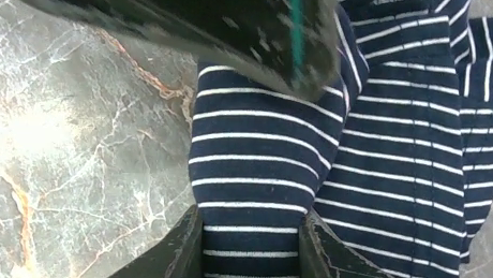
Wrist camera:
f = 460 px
### For the next grasp on the striped underwear, shift left or shift right?
right

### What advance is still needed to bring the fingertips level with the striped underwear (cm)? Leave out the unit.
1.6

